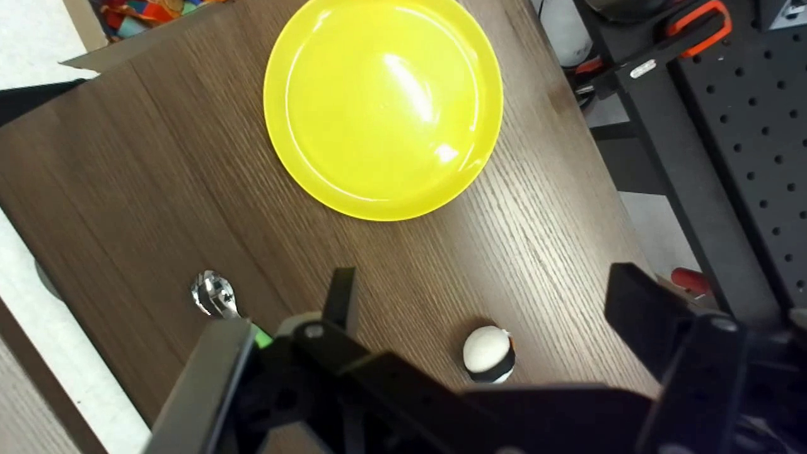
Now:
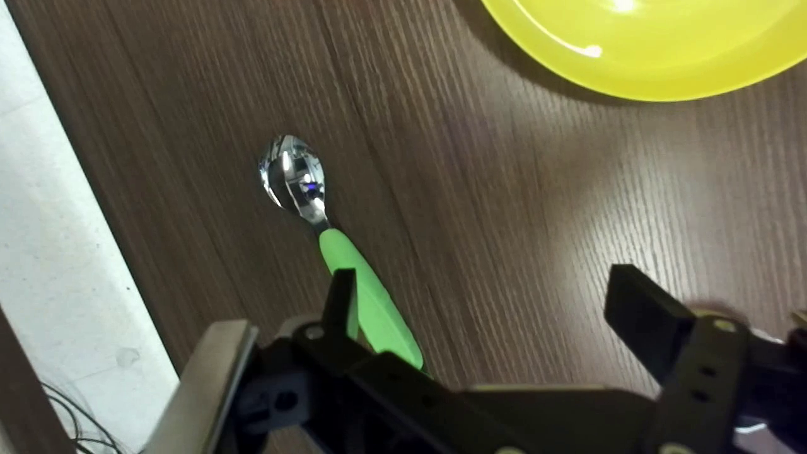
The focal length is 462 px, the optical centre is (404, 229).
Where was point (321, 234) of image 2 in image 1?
hidden
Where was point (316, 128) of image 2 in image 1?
[226, 269]
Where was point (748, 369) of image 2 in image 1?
on the gripper
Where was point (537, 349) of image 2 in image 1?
hidden
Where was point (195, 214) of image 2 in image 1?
[157, 336]
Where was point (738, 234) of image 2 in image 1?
[481, 279]
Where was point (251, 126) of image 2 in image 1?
[186, 275]
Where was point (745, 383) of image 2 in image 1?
on the gripper
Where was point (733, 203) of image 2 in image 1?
[473, 263]
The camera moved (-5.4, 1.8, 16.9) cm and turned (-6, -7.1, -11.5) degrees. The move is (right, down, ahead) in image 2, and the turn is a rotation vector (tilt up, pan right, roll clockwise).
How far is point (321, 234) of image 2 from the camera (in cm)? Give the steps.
Match in image 1: hidden, so can't triangulate
Depth ≈ 24.0 cm
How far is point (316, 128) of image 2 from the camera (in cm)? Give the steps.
Match in image 1: (226, 269)
Lens distortion: small
Corrected for the turn = (226, 269) rotated by (6, 7.1, 11.5) degrees = (289, 191)
Parallax in y = 191 - 128 = 63 px
Pixels from centre = 191 - 229 = -38 px
Depth = (focal length · move down - pixels from centre · move ahead) / parallax = (462 · 1.8 - (-38) · 16.9) / 63 = (831.6 - (-642.2)) / 63 = 1473.8 / 63 = 23.4 cm
